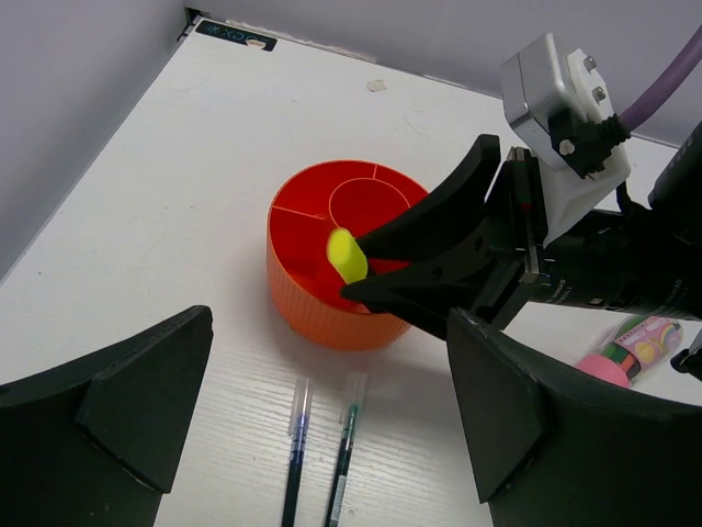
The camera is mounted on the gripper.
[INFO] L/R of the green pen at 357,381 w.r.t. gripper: right
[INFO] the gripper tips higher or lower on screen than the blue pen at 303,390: higher
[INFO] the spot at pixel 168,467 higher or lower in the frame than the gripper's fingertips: lower
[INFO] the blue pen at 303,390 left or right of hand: left
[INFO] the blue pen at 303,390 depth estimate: 35.5 centimetres
